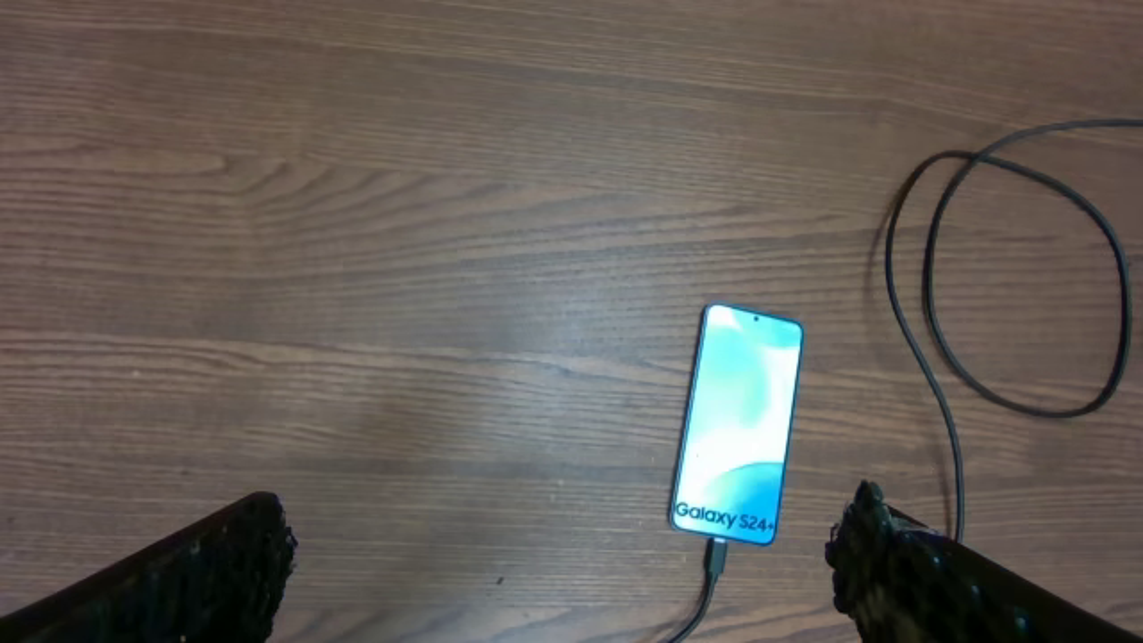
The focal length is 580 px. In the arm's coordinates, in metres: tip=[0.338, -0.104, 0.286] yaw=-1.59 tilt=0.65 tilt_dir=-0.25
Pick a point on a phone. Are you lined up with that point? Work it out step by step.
Phone: at (747, 356)
Going straight down, the gripper lands at: (493, 447)
Gap right in the picture ≈ 0.176 m
Gap up in the picture ≈ 0.064 m
Picture right, in the arm's axes = (cos(yaw), sin(yaw)) = (cos(-1.59), sin(-1.59)) = (-0.019, -1.000)
Picture up, in the arm's axes = (-sin(yaw), cos(yaw)) = (1.000, -0.019)
Move = gap right * picture right + gap up * picture up = 0.176 * (-0.019, -1.000) + 0.064 * (1.000, -0.019) = (0.061, -0.177) m
Target = tip + move = (0.338, -0.104) + (0.061, -0.177) = (0.399, -0.281) m
Distance to move = sqrt(0.061^2 + (-0.177)^2) = 0.187 m
Lined up (within 0.02 m)? 0.187 >= 0.02, so no
